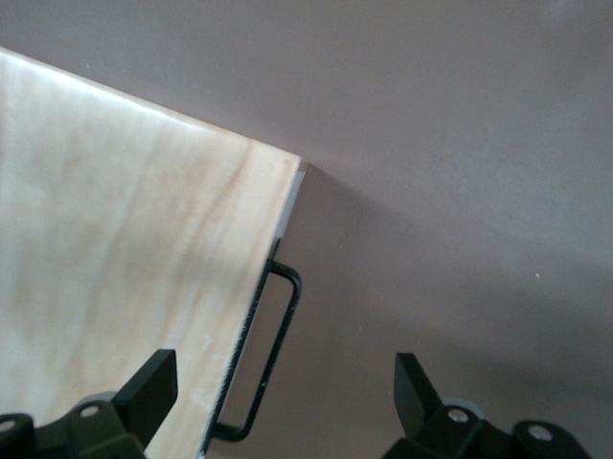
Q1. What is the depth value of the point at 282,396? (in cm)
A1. 49.0 cm

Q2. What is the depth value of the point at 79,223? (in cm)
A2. 24.2 cm

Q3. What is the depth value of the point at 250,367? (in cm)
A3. 48.5 cm

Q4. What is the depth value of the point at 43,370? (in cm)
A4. 26.1 cm

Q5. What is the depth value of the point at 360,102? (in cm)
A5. 43.0 cm

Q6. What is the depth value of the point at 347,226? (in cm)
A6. 45.3 cm

